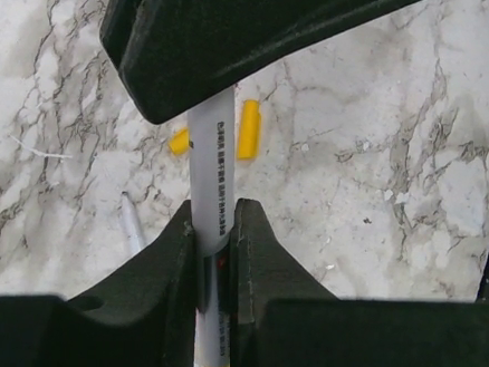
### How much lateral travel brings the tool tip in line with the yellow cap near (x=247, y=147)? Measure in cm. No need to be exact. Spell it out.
right: one centimetre

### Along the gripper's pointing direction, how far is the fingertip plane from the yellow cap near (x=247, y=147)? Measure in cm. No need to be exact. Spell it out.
thirteen centimetres

